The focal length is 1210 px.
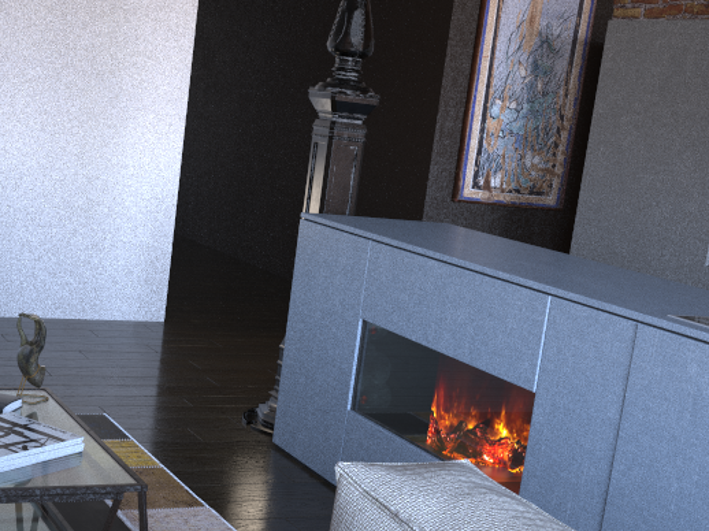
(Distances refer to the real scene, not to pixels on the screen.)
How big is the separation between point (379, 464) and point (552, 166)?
5.51 metres

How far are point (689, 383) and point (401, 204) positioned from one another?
15.2ft

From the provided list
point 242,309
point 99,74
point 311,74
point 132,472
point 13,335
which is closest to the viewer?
point 132,472

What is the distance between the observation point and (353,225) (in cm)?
397

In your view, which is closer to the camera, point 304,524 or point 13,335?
point 304,524

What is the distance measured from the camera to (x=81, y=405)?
14.7 ft

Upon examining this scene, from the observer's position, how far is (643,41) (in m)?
6.13

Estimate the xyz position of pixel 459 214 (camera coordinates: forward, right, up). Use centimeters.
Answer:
(711, 60, 29)

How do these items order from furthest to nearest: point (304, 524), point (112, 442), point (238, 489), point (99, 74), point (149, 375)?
point (99, 74)
point (149, 375)
point (112, 442)
point (238, 489)
point (304, 524)

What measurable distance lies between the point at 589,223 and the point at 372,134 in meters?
1.68

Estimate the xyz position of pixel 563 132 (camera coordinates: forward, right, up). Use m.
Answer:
(7.30, 1.22, 0.78)

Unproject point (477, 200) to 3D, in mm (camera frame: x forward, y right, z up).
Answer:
(7089, 700, 371)

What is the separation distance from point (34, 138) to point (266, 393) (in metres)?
1.81

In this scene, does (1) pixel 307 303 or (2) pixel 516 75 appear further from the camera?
(2) pixel 516 75

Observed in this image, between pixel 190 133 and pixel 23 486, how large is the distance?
791cm

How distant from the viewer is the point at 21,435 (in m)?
2.54

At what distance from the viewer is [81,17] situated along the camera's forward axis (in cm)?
583

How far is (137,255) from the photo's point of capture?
6.18 m

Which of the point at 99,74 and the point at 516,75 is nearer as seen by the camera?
the point at 99,74

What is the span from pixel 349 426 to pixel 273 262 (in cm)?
485

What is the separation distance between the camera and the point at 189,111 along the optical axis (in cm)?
1011

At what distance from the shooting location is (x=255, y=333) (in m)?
6.33

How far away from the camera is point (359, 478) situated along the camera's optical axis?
192cm
